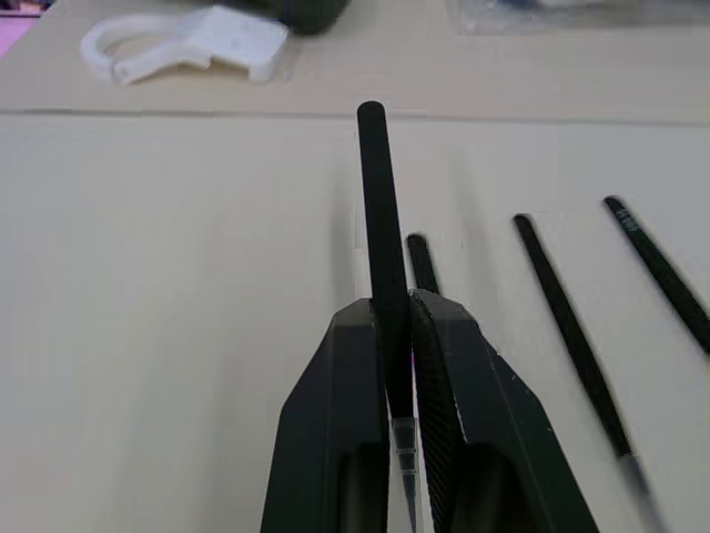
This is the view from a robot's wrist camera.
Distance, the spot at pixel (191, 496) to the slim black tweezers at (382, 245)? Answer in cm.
9.2
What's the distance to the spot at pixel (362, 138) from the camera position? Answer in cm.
11.5
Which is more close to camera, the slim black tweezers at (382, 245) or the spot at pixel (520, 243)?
slim black tweezers at (382, 245)
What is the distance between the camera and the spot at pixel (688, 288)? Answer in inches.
6.5
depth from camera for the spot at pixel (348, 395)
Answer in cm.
6.5
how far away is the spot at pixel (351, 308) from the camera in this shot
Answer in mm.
92
